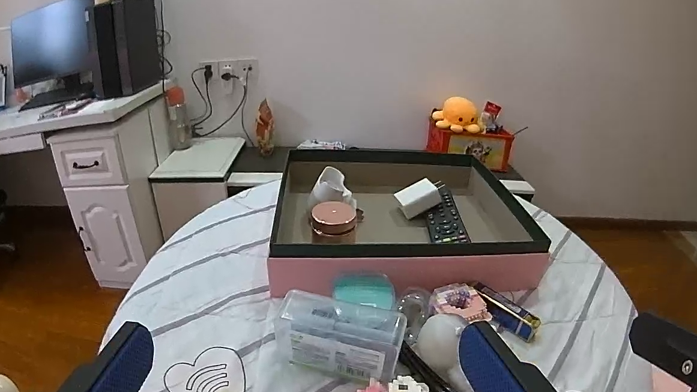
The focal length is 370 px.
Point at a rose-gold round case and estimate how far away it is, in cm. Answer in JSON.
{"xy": [332, 220], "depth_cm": 35.6}
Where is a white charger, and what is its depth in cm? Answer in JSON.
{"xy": [418, 195], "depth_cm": 44.1}
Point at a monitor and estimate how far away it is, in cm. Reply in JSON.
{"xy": [53, 44], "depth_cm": 123.2}
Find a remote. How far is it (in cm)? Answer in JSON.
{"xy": [444, 218], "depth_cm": 42.4}
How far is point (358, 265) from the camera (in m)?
0.323
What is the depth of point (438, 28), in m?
1.314
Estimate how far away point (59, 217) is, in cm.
184.6
